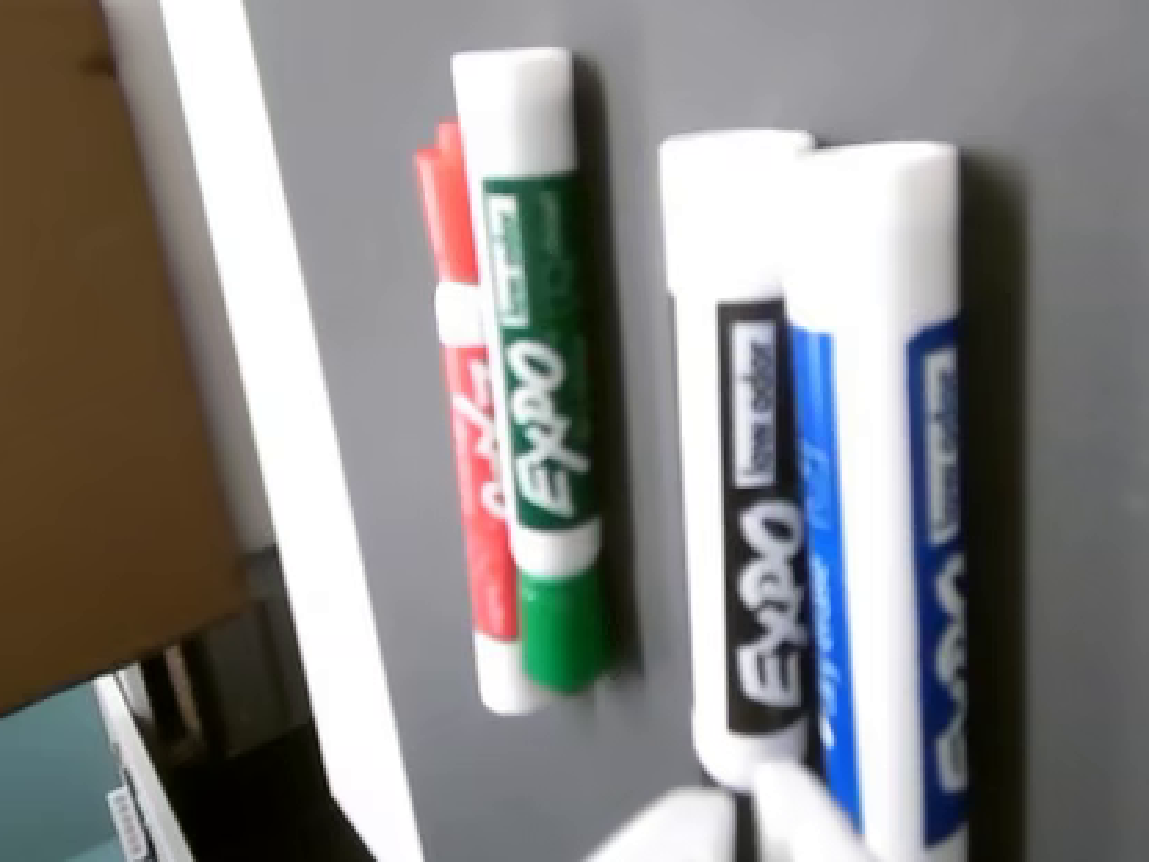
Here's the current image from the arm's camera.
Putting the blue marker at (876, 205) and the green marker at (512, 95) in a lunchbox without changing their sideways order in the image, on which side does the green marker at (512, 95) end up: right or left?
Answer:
left
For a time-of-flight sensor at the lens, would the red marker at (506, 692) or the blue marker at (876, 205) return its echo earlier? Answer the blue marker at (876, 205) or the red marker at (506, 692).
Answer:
the blue marker
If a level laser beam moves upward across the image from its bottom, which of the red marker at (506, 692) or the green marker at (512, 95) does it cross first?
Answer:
the red marker
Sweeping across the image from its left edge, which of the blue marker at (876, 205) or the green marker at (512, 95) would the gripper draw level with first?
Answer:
the green marker
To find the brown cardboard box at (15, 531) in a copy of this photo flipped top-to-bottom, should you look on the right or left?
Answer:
left
